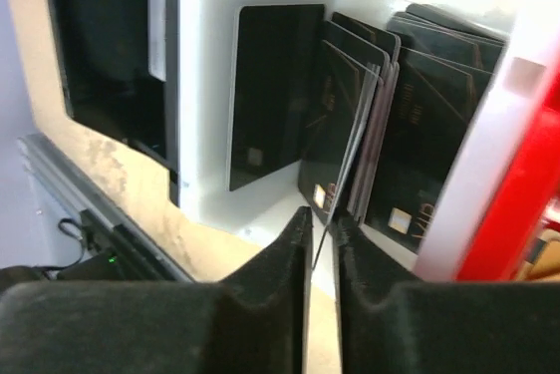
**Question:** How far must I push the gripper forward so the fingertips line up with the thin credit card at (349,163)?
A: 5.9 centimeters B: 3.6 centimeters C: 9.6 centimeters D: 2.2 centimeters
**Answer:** B: 3.6 centimeters

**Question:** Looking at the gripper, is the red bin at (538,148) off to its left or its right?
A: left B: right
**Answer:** B: right

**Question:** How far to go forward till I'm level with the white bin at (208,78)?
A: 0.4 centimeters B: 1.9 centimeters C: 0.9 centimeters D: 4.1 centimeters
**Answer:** D: 4.1 centimeters

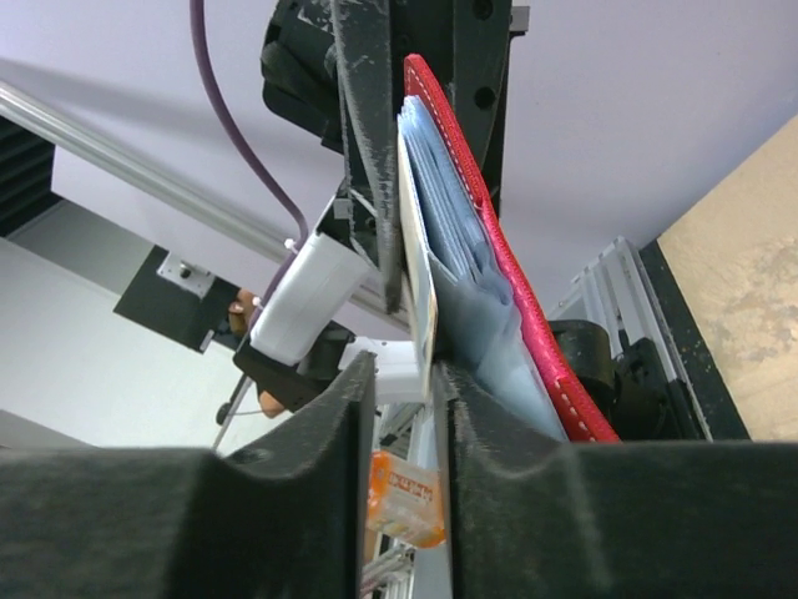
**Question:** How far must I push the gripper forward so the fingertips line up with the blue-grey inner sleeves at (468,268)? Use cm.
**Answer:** 0.7 centimeters.

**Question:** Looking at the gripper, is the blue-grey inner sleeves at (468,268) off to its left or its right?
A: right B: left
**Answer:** A: right

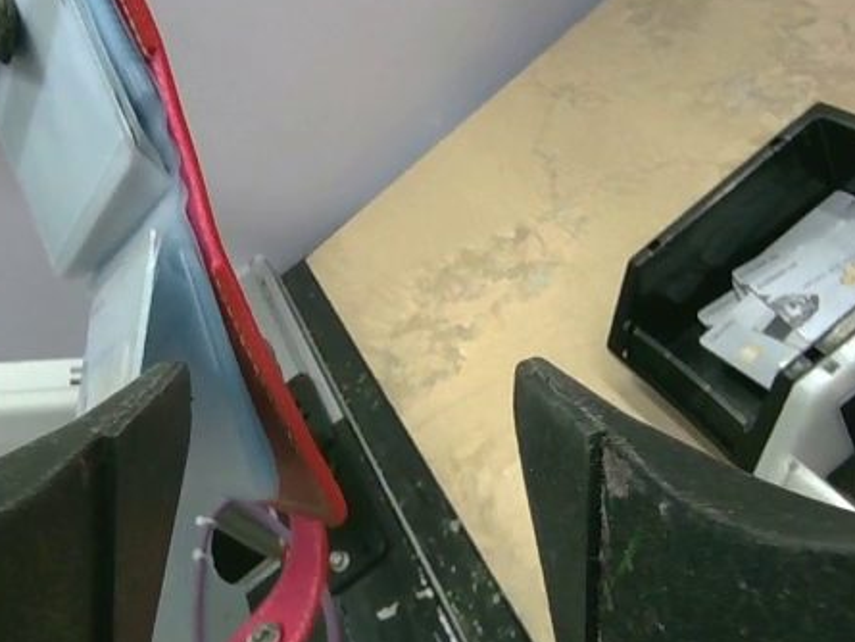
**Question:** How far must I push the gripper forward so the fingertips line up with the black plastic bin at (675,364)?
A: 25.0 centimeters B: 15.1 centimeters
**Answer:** B: 15.1 centimeters

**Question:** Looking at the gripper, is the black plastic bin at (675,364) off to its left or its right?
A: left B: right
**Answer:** B: right

